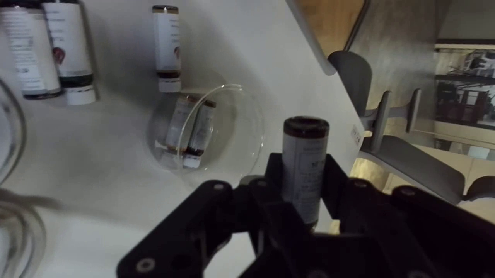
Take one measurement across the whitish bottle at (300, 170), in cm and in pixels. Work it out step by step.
True size ≈ 2.0 cm
Endpoints: (283, 169), (322, 173)
Size in the image = √((322 − 283)² + (173 − 169)²) = 39 px
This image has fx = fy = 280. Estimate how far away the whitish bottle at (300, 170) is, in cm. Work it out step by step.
Distance from the camera = focal length × true size ÷ size in the image = 280 × 2.0 ÷ 39 = 14.4 cm
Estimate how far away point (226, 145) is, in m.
0.387
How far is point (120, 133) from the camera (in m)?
0.272
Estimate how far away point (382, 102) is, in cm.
104.7
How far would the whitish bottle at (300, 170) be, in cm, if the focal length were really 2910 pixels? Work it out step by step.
Distance from the camera = focal length × true size ÷ size in the image = 2910 × 2.0 ÷ 39 = 149.2 cm
